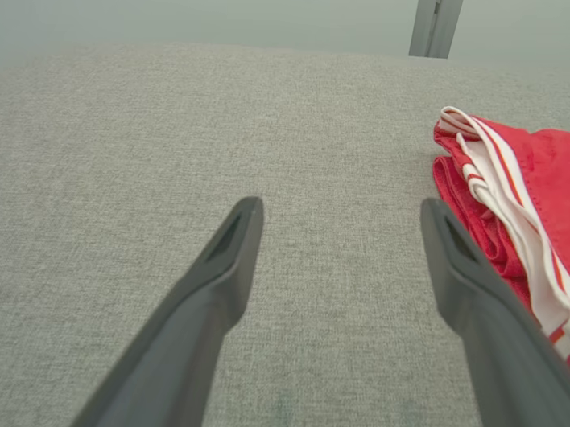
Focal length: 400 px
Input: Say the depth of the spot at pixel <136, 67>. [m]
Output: 0.370 meters
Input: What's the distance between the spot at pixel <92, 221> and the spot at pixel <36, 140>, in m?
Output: 0.103 meters
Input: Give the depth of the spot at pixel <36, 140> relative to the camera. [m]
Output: 0.281 meters
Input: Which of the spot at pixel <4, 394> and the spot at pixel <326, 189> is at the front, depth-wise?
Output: the spot at pixel <4, 394>
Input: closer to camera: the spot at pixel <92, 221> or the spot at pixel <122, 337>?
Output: the spot at pixel <122, 337>
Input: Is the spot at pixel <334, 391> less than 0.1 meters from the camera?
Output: nope
